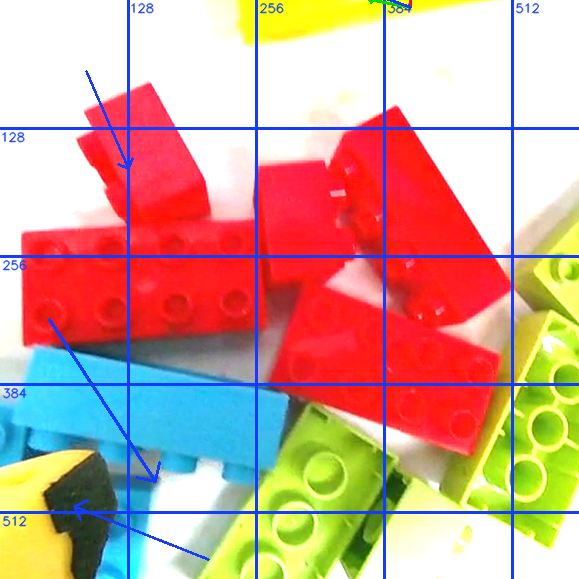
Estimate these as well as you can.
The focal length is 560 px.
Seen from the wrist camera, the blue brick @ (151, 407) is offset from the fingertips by 50 mm to the left.
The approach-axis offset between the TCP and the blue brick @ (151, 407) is 40 mm.
